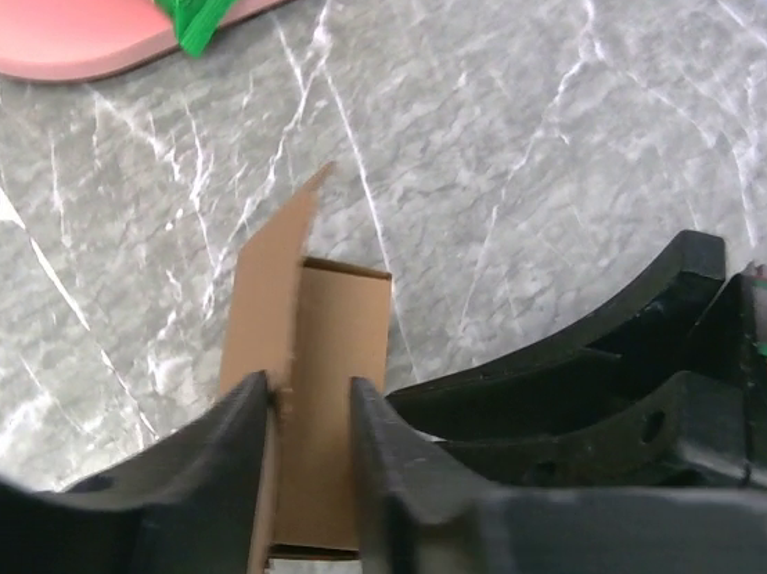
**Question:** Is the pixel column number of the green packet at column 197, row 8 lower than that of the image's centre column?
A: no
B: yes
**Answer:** B

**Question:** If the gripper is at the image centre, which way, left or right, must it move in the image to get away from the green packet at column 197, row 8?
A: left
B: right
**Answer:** B

